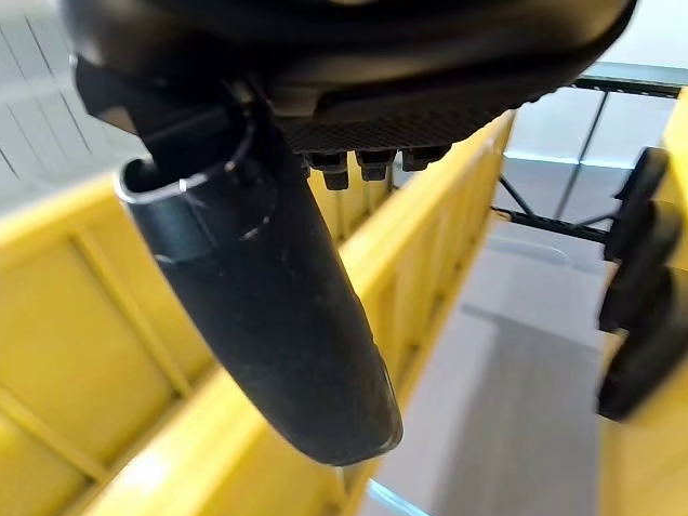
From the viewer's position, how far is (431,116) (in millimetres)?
73

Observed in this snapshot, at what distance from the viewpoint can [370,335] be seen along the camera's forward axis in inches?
3.21

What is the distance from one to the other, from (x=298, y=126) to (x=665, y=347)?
0.277 m

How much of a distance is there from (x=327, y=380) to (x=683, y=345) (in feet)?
0.844

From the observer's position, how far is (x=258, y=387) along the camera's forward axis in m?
0.070

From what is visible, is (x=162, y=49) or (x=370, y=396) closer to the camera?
(x=162, y=49)

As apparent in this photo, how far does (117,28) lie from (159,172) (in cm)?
2.2

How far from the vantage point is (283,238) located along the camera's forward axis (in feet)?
0.192

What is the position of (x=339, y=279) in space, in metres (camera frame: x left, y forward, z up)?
(0.001, 0.070, -0.005)

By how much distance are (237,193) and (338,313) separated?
32 mm

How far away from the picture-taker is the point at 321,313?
66mm

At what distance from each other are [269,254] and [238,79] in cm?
2.7

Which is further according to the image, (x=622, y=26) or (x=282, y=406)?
(x=282, y=406)

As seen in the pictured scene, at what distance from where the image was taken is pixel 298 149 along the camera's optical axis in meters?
0.080

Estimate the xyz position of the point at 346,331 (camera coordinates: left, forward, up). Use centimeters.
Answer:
(-0.1, 7.2, -1.6)

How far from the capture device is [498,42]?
0.165 ft

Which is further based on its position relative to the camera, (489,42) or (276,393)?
(276,393)

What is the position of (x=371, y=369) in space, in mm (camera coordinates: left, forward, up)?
(-7, 82, -29)

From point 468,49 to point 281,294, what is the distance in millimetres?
50

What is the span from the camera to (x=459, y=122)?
77mm

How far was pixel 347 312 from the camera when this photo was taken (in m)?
0.072
